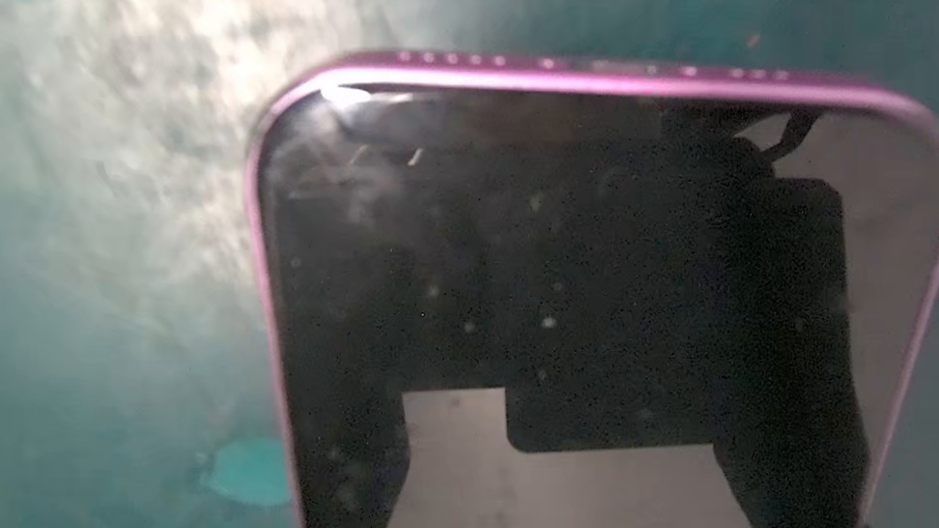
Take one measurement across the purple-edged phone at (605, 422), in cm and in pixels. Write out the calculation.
True span ≈ 7.6 cm
Endpoints: (283, 422), (895, 422)
Span in the image = 895 − 283 = 612 px
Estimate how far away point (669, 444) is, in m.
0.081
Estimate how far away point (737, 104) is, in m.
0.071
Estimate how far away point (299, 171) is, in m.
0.067
